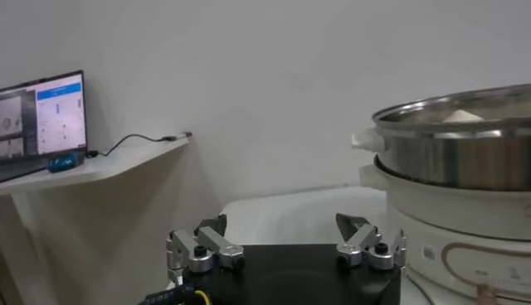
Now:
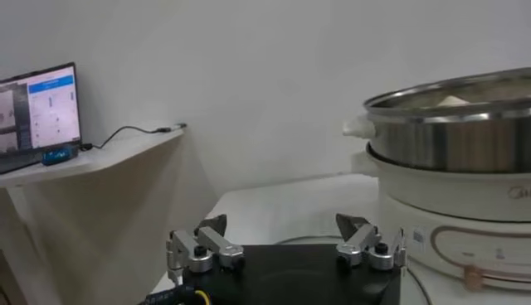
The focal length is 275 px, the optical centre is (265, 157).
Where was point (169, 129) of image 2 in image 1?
[175, 138]
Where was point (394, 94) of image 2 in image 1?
[403, 107]
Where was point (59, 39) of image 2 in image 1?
[68, 47]
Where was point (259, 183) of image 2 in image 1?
[263, 193]
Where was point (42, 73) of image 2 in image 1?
[51, 80]
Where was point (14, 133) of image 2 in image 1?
[21, 139]
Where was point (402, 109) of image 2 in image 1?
[412, 124]
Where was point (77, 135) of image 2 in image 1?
[83, 142]
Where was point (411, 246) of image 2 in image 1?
[420, 261]
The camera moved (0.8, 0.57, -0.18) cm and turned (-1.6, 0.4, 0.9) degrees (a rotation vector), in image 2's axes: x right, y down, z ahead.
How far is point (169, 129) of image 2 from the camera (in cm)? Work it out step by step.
Same point in image 1: (175, 138)
Lens distortion: small
Without the rotation = (175, 138) rotated by (1.6, -0.4, -0.9) degrees = (172, 132)
Parallax in x = 172 - 169 = 3 px, too small to triangulate
Depth ~ 74.8 cm
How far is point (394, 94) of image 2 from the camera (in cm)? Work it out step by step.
Same point in image 1: (403, 107)
Lens distortion: small
Without the rotation = (403, 107) rotated by (1.6, -0.4, -0.9) degrees = (401, 97)
Parallax in x = 401 - 394 = 7 px, too small to triangulate
Depth ~ 49.1 cm
